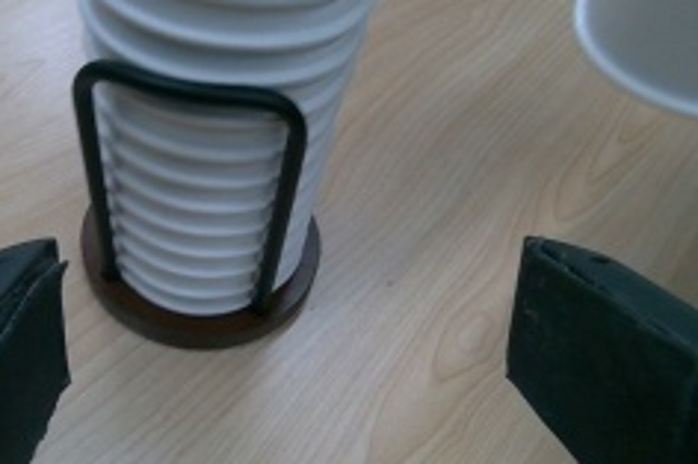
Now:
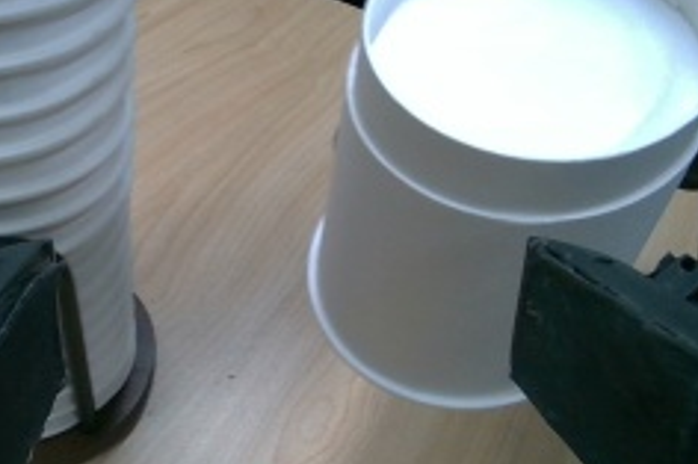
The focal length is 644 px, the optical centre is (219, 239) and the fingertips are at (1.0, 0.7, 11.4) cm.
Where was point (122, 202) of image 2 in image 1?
[346, 79]
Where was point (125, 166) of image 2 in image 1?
[359, 43]
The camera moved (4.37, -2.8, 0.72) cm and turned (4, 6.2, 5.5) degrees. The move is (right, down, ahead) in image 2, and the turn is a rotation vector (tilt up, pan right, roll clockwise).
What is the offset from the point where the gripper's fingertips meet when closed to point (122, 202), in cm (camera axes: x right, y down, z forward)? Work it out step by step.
Match in image 1: (346, 79)
Lens distortion: small
With the camera's turn undone = (346, 79) rotated by (-4, -6.2, -5.5) degrees = (260, 120)
Parallax in x = 260 - 122 = 138 px
Pixels from centre = 260 - 219 = 41 px
Depth = (focal length × move right - pixels from centre × move ahead) / parallax = (644 × 4.37 - 41 × 0.72) / 138 = (2814.28 - 29.52) / 138 = 2784.76 / 138 = 20.2 cm
Right of the camera = (x - centre x) × depth / focal length = (122 - 219) × 20.2 / 644 = -3.0 cm
Down from the camera = (y - centre y) × depth / focal length = (202 - 239) × 20.2 / 644 = -1.2 cm
From the fingertips = (right, down, depth) - fingertips = (-3.0, -1.2, 20.2) - (1.0, 0.7, 11.4) = (-4.0, -1.9, 8.8) cm
If I closed now, would that point be between the fingertips? no
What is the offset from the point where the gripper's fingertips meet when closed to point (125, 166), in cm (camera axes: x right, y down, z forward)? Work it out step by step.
Match in image 1: (359, 43)
Lens distortion: small
With the camera's turn undone = (359, 43) rotated by (-4, -6.2, -5.5) degrees = (269, 85)
Parallax in x = 269 - 125 = 144 px
Pixels from centre = 269 - 219 = 50 px
Depth = (focal length × move right - pixels from centre × move ahead) / parallax = (644 × 4.37 - 50 × 0.72) / 144 = (2814.28 - 36) / 144 = 2778.28 / 144 = 19.3 cm
Right of the camera = (x - centre x) × depth / focal length = (125 - 219) × 19.3 / 644 = -2.8 cm
Down from the camera = (y - centre y) × depth / focal length = (166 - 239) × 19.3 / 644 = -2.2 cm
From the fingertips = (right, down, depth) - fingertips = (-2.8, -2.2, 19.3) - (1.0, 0.7, 11.4) = (-3.8, -2.9, 7.9) cm
If I closed now, would that point be between the fingertips? no
